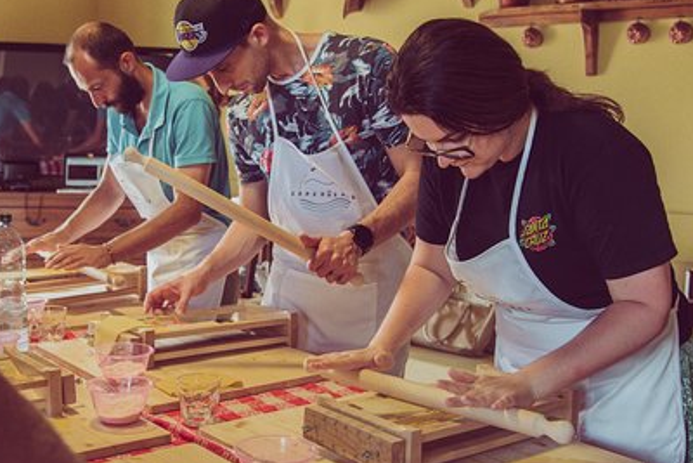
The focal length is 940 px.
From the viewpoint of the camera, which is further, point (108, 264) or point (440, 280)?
point (108, 264)

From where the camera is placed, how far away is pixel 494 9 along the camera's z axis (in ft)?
16.4

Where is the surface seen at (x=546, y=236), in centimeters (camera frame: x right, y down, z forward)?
(44, 1, 212)

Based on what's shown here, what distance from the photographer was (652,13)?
4409mm

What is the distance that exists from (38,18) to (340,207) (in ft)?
16.4

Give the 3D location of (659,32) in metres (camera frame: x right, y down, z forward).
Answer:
(1.41, -0.90, 4.43)

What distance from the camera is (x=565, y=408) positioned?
2057 millimetres

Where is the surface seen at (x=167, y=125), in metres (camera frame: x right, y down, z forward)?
(-0.67, -0.39, 3.49)

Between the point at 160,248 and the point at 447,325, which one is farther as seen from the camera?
the point at 447,325

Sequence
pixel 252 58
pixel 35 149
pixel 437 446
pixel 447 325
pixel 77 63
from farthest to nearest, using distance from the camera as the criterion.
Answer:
pixel 35 149 > pixel 447 325 > pixel 77 63 > pixel 252 58 > pixel 437 446

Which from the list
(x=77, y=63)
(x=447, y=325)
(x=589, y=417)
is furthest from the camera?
(x=447, y=325)

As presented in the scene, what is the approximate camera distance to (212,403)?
203cm

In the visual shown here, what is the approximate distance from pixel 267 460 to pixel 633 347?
0.81m

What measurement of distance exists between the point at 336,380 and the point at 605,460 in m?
0.65

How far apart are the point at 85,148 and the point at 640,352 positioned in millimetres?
5438

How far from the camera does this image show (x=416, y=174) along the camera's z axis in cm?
284

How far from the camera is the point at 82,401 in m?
2.11

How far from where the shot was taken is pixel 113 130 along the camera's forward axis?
380 cm

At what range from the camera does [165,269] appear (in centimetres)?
376

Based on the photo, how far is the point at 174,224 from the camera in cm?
332

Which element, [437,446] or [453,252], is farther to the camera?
[453,252]

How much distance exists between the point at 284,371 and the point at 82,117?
16.1 feet

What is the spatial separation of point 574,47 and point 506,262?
2.78 metres
